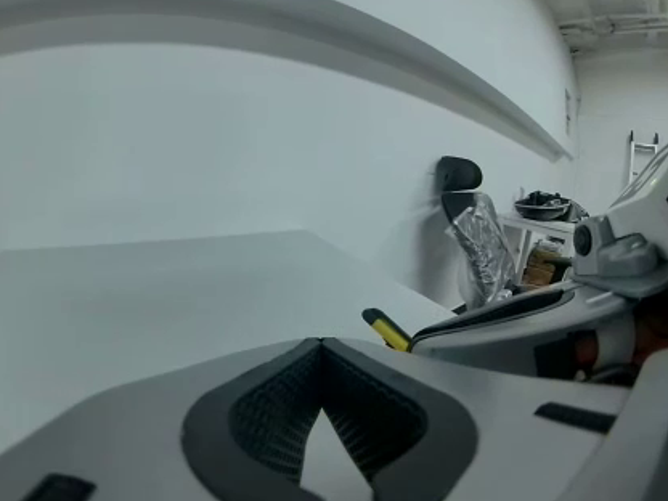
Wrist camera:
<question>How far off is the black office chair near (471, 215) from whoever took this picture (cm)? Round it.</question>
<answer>101 centimetres</answer>
